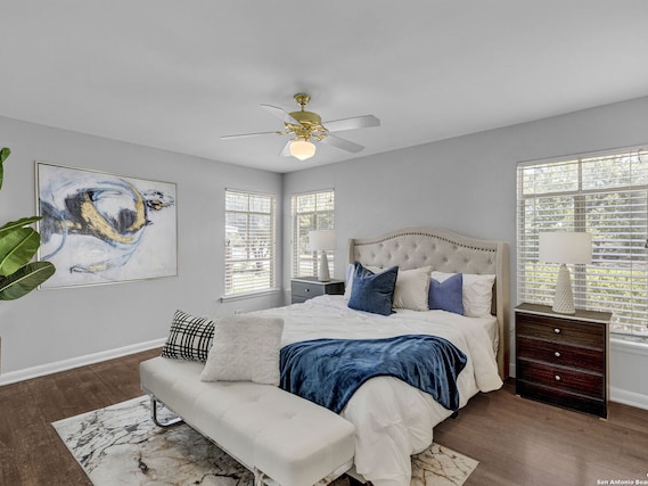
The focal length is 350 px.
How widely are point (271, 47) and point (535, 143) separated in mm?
2747

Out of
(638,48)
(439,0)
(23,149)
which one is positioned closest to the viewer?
(439,0)

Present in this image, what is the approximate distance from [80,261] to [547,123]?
5.07m

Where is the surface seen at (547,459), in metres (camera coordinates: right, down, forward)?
(1.43, 1.39, 2.23)

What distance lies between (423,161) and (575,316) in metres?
2.33

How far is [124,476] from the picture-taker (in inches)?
83.6

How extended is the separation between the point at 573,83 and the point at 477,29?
4.05 feet

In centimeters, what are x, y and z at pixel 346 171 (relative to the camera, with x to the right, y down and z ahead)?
(34, -105, 517)

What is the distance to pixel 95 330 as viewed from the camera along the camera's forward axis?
406 centimetres

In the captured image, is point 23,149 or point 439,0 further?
point 23,149

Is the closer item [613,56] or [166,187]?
[613,56]

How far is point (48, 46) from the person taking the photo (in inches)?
86.0

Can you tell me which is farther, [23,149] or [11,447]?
[23,149]

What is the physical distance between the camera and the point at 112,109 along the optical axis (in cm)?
324

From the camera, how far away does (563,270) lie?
9.79ft

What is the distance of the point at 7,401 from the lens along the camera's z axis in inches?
123

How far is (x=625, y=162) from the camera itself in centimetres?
299

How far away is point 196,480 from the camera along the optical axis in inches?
81.8

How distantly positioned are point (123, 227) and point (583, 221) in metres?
4.90

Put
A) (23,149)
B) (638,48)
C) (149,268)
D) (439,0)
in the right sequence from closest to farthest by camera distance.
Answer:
(439,0) < (638,48) < (23,149) < (149,268)

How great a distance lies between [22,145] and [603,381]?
5635 millimetres

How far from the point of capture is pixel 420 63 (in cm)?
235

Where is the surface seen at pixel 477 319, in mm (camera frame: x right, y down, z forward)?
(1463, 725, 3320)
